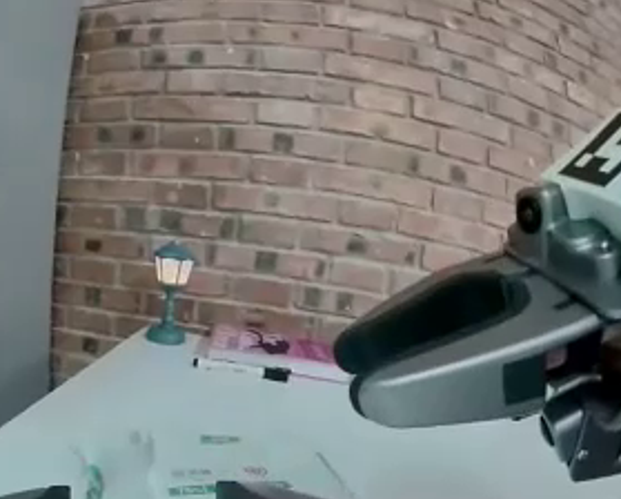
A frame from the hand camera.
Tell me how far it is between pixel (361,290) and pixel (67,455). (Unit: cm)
Approximately 61.5cm.
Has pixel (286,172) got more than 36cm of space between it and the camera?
Yes.
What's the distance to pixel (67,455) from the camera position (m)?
Approximately 0.186m.
